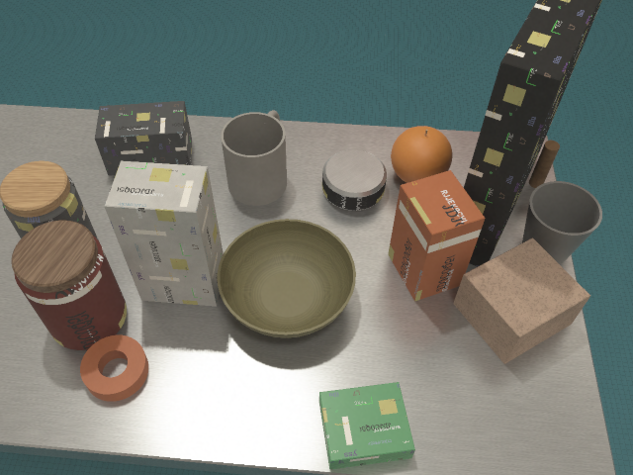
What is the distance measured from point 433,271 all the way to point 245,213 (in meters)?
0.27

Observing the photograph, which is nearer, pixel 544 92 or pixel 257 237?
pixel 544 92

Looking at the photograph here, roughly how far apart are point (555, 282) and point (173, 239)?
0.41 m

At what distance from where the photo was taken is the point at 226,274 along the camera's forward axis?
0.74 metres

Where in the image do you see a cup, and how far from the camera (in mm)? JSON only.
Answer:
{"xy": [563, 216], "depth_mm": 799}

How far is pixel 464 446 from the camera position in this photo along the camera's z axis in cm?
65.5

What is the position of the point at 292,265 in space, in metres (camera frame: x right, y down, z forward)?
(-0.030, 0.035, 0.781)

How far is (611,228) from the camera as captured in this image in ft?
6.00

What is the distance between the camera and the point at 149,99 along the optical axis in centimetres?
213.8

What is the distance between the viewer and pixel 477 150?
656mm

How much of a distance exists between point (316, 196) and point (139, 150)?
0.804ft

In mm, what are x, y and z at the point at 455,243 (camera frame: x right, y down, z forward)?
(149, 7, 687)

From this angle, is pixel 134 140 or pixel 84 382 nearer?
pixel 84 382

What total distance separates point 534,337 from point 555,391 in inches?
2.41

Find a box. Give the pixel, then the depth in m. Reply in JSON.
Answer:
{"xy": [167, 231], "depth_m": 0.637}

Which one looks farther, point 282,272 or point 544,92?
point 282,272

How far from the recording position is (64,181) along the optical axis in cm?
67.6

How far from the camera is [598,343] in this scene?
5.264 feet

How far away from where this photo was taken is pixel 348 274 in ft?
2.42

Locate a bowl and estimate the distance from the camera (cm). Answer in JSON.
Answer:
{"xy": [286, 277], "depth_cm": 77.2}
